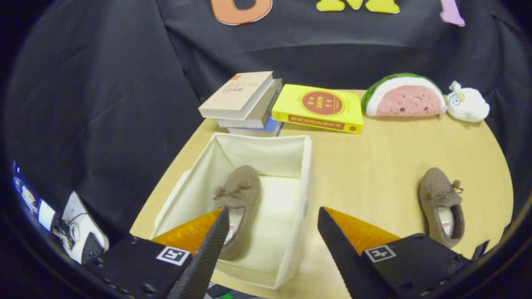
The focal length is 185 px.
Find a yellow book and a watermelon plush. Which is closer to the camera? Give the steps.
Yellow book: pixel (320, 107), depth ≈ 53.7 cm
Watermelon plush: pixel (402, 97), depth ≈ 45.6 cm
Compare the depths: 45.6 < 53.7
Answer: watermelon plush
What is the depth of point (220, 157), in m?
0.36
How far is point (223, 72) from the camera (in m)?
0.89
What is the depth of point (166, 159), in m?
0.90
